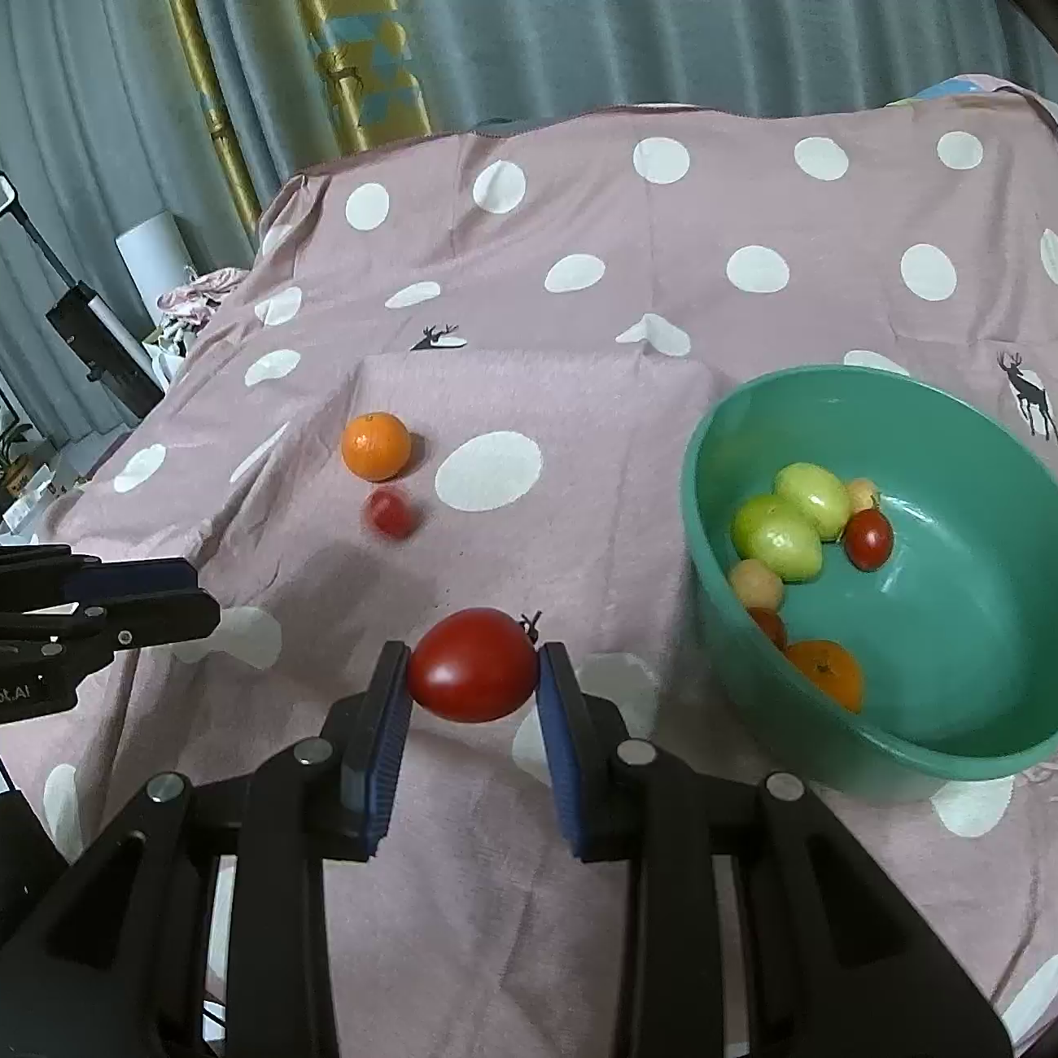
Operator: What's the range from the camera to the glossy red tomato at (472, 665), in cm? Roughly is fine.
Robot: 11
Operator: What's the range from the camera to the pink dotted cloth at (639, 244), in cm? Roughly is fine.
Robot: 47
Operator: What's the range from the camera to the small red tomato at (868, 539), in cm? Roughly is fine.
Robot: 19
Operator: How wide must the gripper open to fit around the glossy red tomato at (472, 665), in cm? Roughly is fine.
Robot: 3
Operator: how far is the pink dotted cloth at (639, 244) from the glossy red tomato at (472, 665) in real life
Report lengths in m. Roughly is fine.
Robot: 0.53
